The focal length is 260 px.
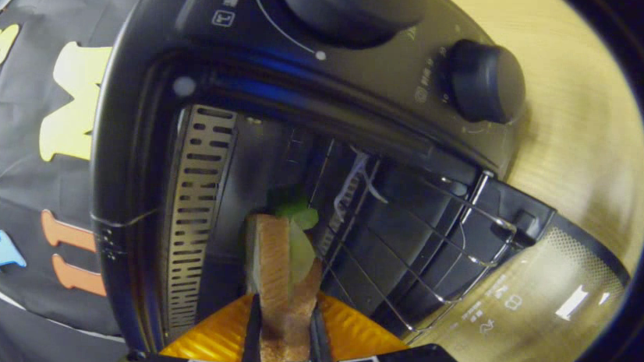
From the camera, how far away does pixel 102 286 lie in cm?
46.9

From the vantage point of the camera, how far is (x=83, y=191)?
1.346 ft

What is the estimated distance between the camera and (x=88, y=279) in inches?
17.77

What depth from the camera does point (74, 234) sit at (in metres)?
0.419

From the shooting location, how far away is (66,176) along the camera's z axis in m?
0.388

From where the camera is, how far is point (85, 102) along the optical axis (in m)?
0.363
